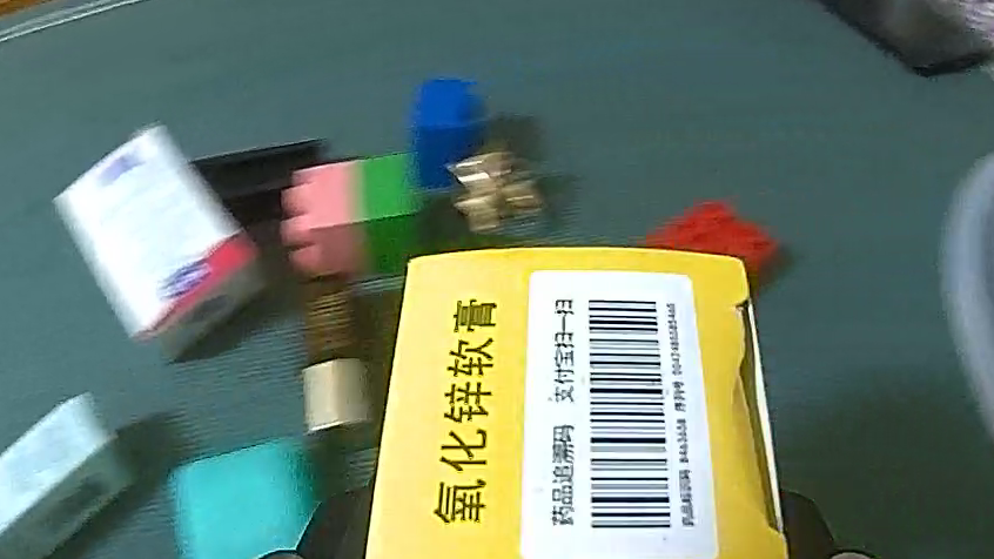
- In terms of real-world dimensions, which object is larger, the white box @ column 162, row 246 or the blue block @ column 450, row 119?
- The white box
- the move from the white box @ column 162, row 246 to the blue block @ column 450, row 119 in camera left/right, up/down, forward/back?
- 9.4 centimetres to the right / 4.9 centimetres up / 5.1 centimetres forward
